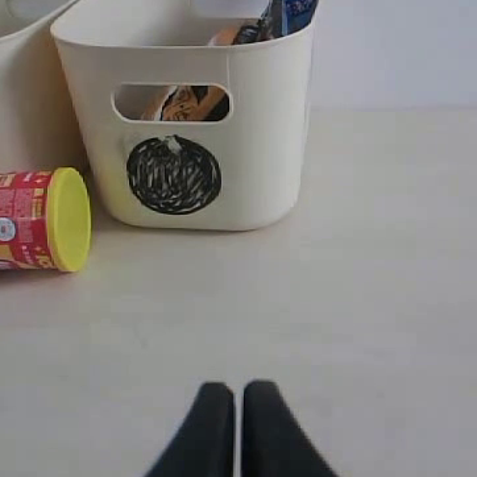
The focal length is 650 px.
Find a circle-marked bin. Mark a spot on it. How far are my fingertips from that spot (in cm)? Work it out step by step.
Where the fingertips would meet: pixel (242, 425), depth ≈ 12.0 cm
Circle-marked bin: pixel (137, 33), depth ≈ 59.5 cm
Forward = object depth - fingertip depth = 59.5 - 12.0 = 47.5 cm
Right of the fingertips ≈ -9.7 cm
Down from the fingertips ≈ -23.2 cm
Distance = √(forward² + right² + down²) = √(47.5² + (-9.7)² + (-23.2)²) = 53.7 cm
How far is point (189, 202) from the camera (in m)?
0.47
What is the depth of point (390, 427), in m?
0.33
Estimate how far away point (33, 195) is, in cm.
42.1
